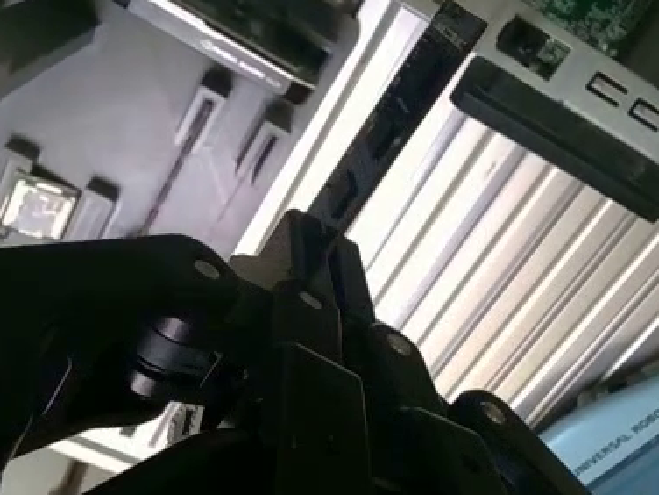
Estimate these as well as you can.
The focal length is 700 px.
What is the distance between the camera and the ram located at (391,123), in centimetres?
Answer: 14.4 cm
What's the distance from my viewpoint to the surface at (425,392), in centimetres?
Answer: 11.2 cm
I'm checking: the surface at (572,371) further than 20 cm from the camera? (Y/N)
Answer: Y
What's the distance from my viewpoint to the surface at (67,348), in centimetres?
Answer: 8.9 cm
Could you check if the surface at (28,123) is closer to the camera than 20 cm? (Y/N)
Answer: N
